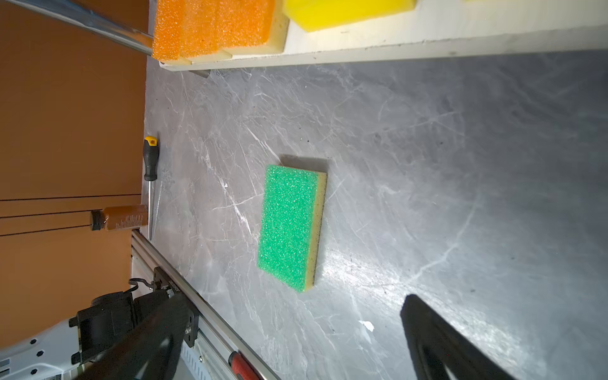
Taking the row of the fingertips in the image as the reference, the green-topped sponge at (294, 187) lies above it.
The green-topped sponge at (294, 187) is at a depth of 8.6 inches.
